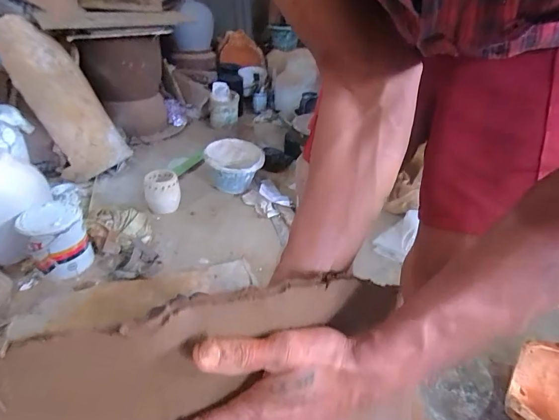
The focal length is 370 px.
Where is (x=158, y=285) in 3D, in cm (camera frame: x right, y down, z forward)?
(-38.6, 24.1, 117.0)

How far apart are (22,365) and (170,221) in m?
1.296

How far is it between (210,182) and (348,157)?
1.435 metres

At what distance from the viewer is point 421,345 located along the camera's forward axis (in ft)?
0.835

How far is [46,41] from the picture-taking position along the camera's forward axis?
1644 mm

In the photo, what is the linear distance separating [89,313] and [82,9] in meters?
1.686

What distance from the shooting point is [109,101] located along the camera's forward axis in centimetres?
188.6

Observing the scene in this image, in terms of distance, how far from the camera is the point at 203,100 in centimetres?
244.3

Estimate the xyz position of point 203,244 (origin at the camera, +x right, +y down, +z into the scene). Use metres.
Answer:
(-0.284, 0.130, 1.373)

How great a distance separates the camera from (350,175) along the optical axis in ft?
1.089

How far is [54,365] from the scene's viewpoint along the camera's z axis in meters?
0.229

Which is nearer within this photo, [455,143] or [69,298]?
[455,143]

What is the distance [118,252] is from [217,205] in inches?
18.74

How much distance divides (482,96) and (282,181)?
4.574ft

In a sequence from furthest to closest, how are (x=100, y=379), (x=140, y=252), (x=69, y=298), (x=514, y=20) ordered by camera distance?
(x=140, y=252) → (x=69, y=298) → (x=100, y=379) → (x=514, y=20)

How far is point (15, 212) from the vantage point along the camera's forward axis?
1.122 m

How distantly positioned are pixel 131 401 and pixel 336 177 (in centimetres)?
23.7

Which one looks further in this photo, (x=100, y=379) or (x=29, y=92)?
(x=29, y=92)

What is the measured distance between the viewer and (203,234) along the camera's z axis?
143.7cm

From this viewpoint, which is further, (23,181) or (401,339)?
(23,181)

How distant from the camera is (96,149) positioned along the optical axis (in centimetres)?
174.1

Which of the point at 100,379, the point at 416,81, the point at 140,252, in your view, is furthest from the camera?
the point at 140,252

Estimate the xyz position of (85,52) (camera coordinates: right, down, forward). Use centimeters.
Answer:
(-97.6, -79.2, 184.1)
